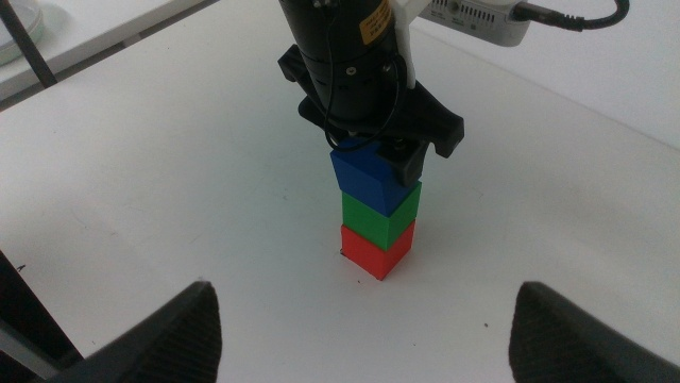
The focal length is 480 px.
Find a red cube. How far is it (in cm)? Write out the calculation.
Position in the image: (374, 252)
Edges: (342, 253), (408, 250)
Span in the image = sqrt((408 - 342)^2 + (253 - 250)^2) = 66 px
True span ≈ 6.5 cm
Depth = focal length * true span / span in the image = 480 * 6.5 / 66 = 47.3 cm
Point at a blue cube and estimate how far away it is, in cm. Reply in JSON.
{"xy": [370, 177], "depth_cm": 35.2}
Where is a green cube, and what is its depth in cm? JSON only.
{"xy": [378, 218], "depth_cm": 39.5}
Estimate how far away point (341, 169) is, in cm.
37.3
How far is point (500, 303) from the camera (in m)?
0.447
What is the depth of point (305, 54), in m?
0.261
